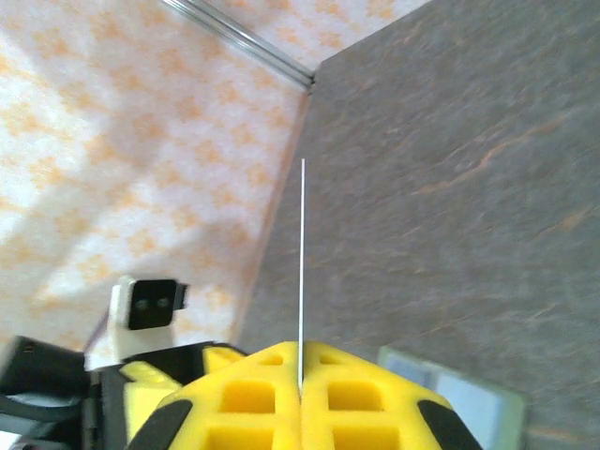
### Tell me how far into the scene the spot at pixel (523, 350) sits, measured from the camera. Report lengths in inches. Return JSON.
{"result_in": 12.2}

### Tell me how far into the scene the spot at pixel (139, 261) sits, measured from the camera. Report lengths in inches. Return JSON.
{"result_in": 28.0}

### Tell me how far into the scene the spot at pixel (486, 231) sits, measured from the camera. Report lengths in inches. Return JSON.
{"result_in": 14.6}

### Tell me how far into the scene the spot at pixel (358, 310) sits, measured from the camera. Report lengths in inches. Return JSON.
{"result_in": 19.0}

